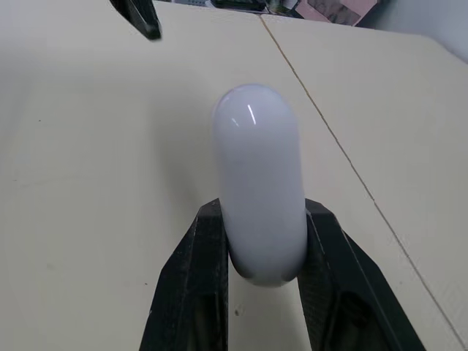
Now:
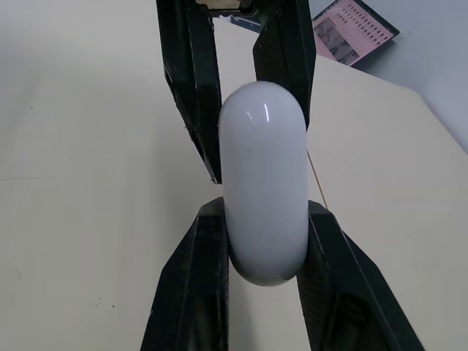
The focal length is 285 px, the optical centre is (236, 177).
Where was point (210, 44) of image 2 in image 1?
moved
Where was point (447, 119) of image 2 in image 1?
out of view
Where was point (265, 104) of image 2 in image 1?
moved
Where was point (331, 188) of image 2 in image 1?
[352, 141]
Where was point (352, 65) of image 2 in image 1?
[355, 25]
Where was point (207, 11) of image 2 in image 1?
moved
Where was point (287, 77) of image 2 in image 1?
moved
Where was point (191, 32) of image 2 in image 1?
moved
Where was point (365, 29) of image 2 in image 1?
out of view
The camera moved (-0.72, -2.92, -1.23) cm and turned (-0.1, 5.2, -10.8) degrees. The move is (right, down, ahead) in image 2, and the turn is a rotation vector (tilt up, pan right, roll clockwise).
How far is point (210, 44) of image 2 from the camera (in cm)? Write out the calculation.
Match in image 1: it moved, so can't triangulate
Depth by eye: about 8.5 cm
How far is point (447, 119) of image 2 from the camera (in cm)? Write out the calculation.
Match in image 1: out of view, so can't triangulate
Depth by eye: about 61.1 cm
